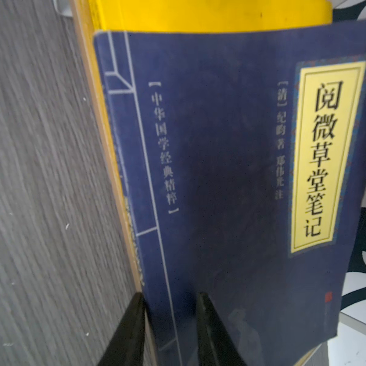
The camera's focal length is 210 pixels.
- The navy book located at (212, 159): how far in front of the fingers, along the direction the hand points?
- 0.9 inches more.
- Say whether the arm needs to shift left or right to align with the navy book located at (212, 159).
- Going by the photo, right.
